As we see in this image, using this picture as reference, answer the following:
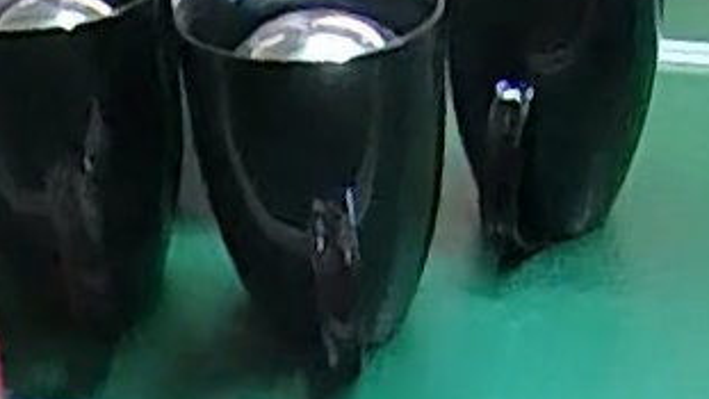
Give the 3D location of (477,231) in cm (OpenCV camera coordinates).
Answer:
(7.4, 1.9, 78.7)

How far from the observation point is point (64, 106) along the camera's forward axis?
71.6 centimetres

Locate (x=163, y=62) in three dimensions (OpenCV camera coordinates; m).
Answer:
(-0.095, -0.068, 0.670)

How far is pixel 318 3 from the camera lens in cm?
68.6

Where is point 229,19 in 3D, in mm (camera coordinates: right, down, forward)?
(-65, -94, 698)

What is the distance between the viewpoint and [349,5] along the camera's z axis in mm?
655

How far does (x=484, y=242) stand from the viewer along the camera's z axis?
77.9 cm

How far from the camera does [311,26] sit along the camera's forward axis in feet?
2.13

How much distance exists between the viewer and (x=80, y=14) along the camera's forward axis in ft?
2.25

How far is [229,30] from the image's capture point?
694 mm

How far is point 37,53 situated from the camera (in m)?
0.70

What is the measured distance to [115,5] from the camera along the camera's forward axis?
26.88 inches
